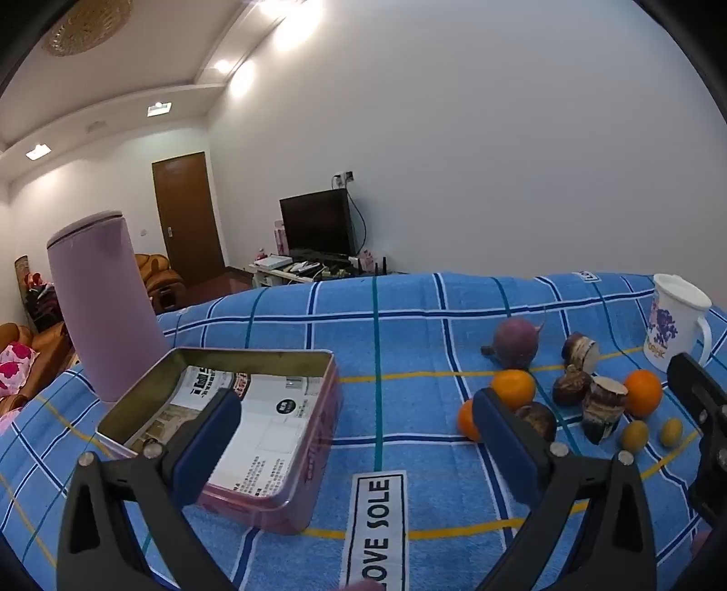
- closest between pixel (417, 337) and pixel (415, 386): pixel (415, 386)
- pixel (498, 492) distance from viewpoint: 0.133 m
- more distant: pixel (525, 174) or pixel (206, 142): pixel (206, 142)
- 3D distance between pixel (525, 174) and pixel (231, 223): 3.579 m
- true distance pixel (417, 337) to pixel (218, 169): 4.210 m
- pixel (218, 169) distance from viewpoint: 3.314 m
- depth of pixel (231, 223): 3.462 m
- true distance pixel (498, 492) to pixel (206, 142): 4.932 m
